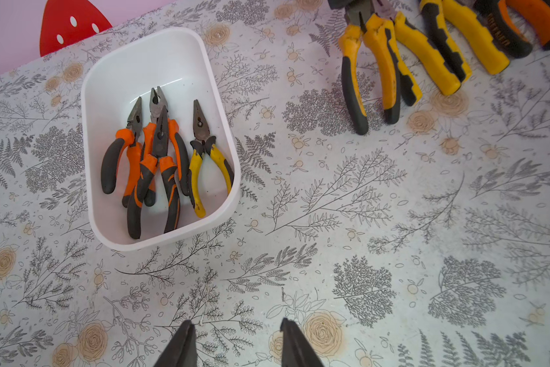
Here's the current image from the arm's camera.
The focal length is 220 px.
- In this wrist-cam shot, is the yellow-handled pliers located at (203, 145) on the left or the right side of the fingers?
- left
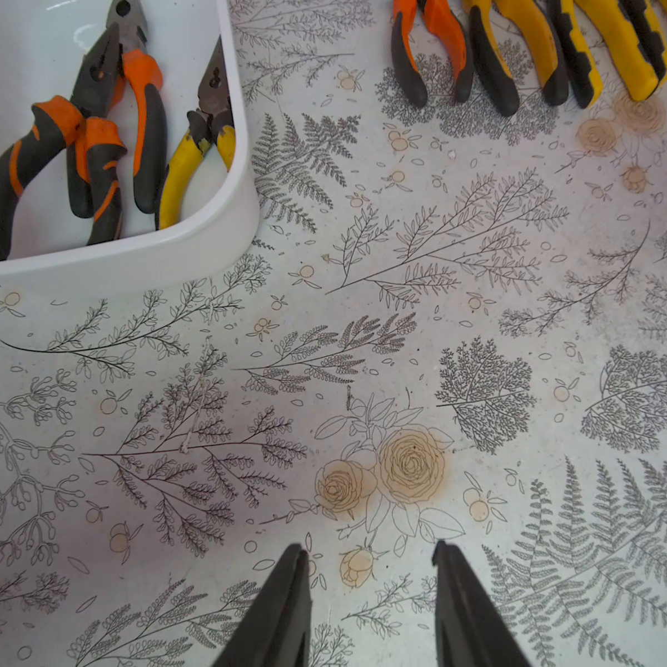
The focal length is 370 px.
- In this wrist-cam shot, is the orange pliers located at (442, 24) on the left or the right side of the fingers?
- right
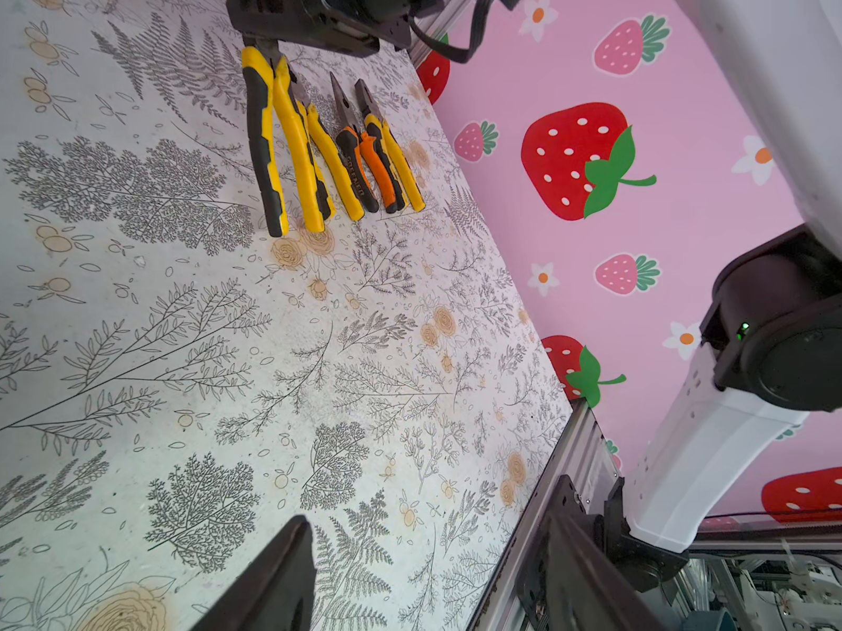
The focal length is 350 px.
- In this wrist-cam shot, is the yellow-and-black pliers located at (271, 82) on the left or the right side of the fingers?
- left
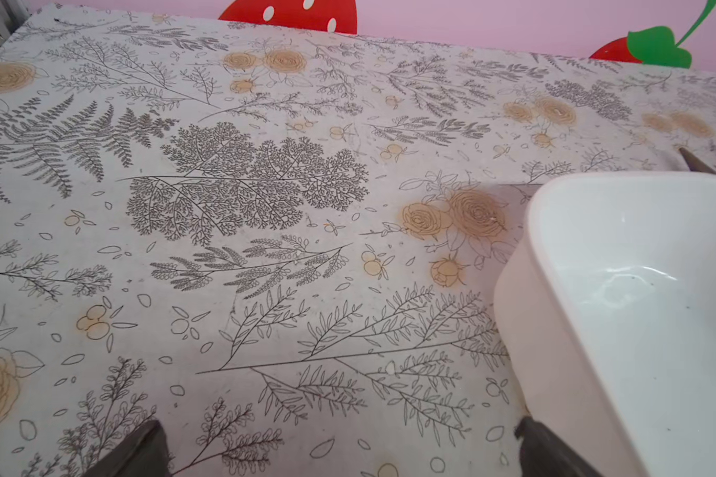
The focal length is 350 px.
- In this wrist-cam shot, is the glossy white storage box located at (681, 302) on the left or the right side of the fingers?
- right
